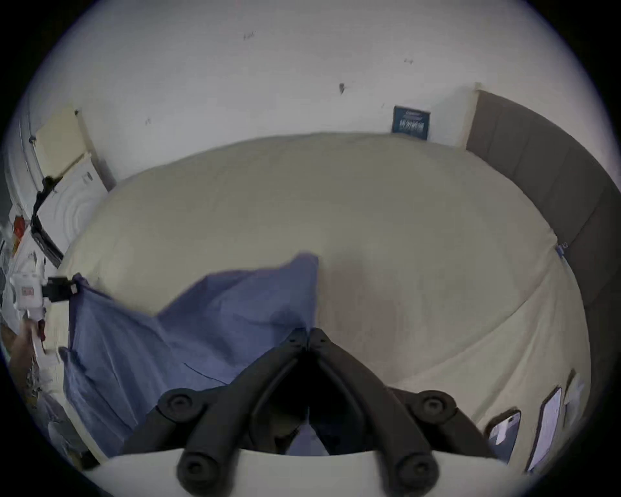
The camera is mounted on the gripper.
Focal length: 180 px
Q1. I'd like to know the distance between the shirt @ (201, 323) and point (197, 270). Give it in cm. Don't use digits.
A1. Ten centimetres.

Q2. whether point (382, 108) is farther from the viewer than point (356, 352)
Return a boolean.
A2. True

